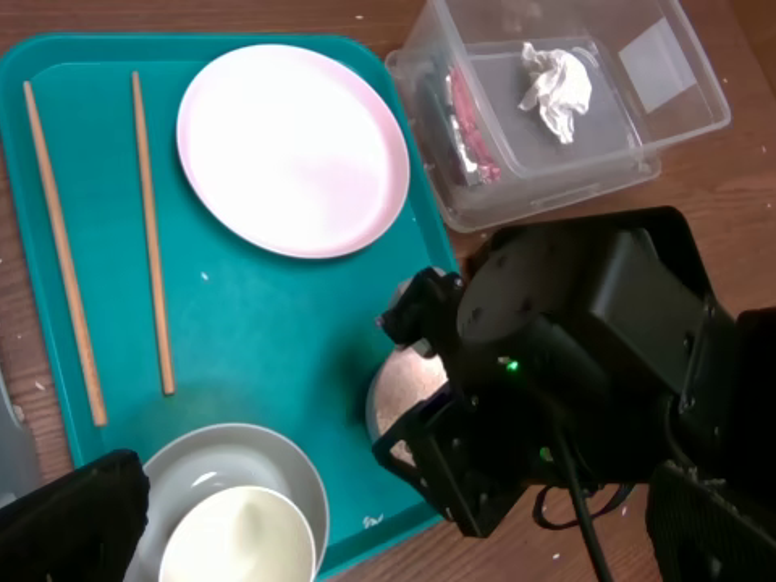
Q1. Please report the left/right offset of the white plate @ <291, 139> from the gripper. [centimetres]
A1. left by 8.8

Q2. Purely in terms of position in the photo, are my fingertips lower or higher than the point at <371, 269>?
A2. lower

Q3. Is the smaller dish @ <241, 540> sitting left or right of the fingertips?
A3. left

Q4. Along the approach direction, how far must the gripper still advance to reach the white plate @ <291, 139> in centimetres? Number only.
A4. 37.0

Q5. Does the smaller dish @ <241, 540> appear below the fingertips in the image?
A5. yes

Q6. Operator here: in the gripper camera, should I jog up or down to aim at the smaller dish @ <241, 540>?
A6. down

